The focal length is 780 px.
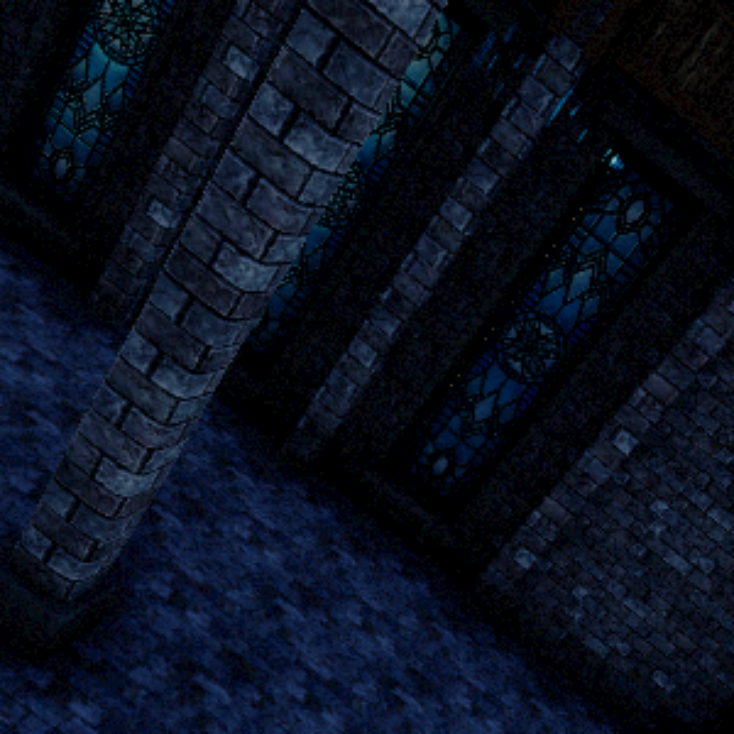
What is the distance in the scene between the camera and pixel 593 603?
9.24m

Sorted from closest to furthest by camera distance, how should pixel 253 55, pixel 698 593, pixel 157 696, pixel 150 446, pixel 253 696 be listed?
pixel 150 446 → pixel 157 696 → pixel 253 696 → pixel 698 593 → pixel 253 55

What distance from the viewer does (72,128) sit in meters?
11.1

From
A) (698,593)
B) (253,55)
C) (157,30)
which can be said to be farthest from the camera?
(157,30)

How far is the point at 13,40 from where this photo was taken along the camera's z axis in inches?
431

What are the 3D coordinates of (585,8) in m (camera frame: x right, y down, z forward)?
(2.27, -3.51, 8.41)

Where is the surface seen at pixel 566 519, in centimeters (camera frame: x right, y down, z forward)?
(244, 187, 915)

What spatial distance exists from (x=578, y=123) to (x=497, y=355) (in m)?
2.71

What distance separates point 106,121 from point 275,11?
2743 mm

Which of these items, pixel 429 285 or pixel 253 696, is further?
pixel 429 285

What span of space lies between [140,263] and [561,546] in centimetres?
621

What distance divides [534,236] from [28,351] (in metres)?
5.63

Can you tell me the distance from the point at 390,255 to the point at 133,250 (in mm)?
3165

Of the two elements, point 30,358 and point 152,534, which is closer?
point 152,534

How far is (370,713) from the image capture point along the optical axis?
7.05m

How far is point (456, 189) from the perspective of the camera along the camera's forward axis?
29.8ft

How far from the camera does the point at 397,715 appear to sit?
23.6 ft

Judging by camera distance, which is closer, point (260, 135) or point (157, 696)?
point (260, 135)

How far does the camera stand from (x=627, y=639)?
915cm

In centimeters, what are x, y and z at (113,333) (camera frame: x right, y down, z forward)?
(-305, -28, 1072)

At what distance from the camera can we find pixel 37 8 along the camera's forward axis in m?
10.8

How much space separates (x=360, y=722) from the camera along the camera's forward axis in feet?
22.5

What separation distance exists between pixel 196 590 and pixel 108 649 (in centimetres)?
120
